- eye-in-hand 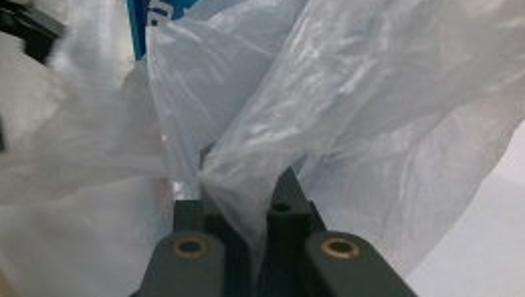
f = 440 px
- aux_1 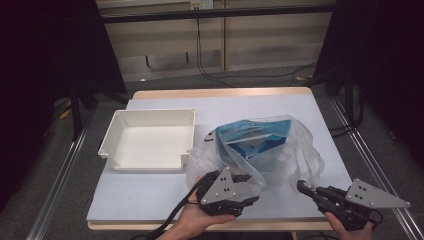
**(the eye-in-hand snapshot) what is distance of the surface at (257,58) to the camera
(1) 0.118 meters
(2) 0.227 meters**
(1) 0.118 meters

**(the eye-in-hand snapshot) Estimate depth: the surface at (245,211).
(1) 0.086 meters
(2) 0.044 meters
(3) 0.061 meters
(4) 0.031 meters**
(1) 0.086 meters

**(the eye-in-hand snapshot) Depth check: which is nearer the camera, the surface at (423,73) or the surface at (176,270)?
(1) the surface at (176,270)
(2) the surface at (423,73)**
(1) the surface at (176,270)

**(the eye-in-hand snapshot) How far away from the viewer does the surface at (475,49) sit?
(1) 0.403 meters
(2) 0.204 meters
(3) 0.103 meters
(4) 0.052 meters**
(3) 0.103 meters

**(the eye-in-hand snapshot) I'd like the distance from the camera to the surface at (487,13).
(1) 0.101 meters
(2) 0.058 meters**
(1) 0.101 meters

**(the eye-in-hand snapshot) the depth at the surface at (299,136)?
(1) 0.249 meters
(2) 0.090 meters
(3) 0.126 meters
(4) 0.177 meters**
(2) 0.090 meters

